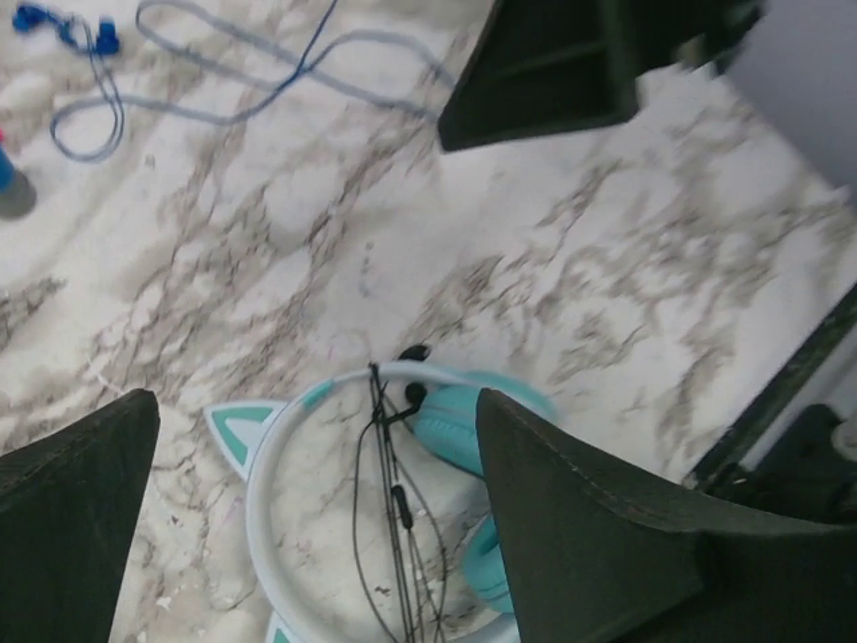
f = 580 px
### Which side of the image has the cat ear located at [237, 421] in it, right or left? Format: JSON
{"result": "left"}

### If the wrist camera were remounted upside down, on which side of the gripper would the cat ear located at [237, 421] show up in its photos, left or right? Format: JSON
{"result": "right"}

